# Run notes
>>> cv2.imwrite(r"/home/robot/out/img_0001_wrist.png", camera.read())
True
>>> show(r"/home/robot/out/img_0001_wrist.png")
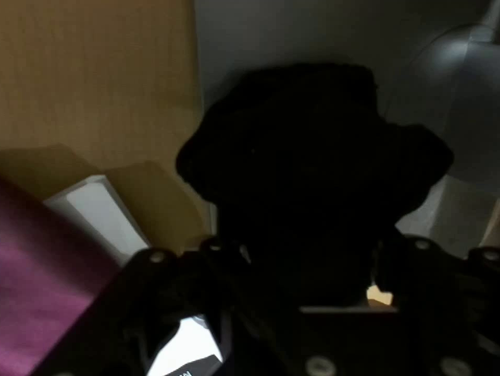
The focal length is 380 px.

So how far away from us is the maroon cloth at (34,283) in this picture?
0.159 meters.

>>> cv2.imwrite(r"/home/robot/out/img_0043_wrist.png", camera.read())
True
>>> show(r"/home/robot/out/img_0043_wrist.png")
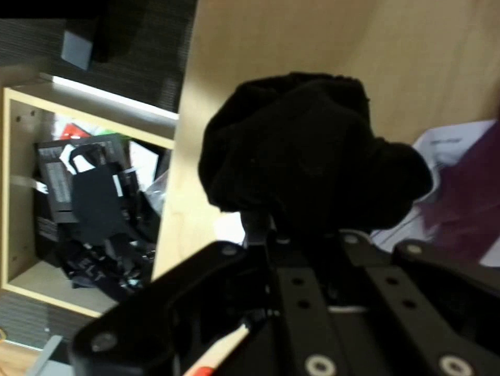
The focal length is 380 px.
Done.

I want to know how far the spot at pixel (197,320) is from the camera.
0.106 meters.

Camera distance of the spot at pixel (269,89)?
0.158 meters.

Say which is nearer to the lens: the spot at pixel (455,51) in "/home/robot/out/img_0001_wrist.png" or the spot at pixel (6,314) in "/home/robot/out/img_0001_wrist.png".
The spot at pixel (6,314) in "/home/robot/out/img_0001_wrist.png".

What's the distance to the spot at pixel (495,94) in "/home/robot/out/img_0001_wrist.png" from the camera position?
0.209 meters.

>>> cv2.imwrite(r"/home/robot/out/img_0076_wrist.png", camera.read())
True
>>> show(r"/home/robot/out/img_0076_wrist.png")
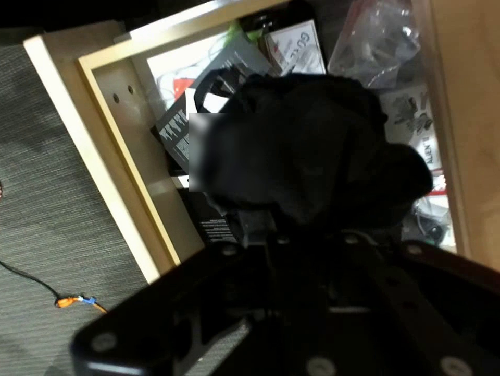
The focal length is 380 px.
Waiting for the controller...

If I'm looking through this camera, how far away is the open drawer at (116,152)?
0.370 meters.

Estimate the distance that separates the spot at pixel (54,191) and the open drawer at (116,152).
0.999 meters.

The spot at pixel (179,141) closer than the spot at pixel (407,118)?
No.

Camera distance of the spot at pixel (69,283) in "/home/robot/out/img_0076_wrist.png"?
1.414 meters.

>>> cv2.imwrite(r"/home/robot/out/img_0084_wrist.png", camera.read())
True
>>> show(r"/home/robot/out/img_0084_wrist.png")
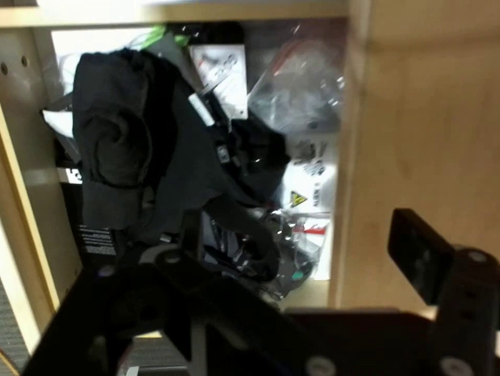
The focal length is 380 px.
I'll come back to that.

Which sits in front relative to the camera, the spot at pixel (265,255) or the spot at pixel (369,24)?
The spot at pixel (369,24).

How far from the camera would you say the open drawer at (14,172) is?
0.326 meters.

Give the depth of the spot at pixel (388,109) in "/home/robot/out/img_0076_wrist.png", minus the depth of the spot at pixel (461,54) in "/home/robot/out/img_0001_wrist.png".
0.124 meters.

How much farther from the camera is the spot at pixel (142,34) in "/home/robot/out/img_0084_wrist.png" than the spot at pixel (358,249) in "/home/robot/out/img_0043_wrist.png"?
0.188 meters.

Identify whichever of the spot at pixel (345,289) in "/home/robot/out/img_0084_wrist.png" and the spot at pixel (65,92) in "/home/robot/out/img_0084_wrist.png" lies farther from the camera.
The spot at pixel (65,92) in "/home/robot/out/img_0084_wrist.png".

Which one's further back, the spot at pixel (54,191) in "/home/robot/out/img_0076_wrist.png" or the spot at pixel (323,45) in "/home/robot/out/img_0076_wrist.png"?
The spot at pixel (54,191) in "/home/robot/out/img_0076_wrist.png".

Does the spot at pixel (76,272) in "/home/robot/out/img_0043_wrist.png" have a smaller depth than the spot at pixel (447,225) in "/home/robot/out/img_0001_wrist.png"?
No.

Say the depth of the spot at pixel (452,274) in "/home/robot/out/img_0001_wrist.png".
0.108 meters.

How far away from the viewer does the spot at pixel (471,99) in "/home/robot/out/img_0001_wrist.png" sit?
0.222 meters.

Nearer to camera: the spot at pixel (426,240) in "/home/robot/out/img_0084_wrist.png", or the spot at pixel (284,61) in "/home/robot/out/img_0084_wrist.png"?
The spot at pixel (426,240) in "/home/robot/out/img_0084_wrist.png".

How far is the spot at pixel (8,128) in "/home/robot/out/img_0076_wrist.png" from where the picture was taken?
1.138 meters.

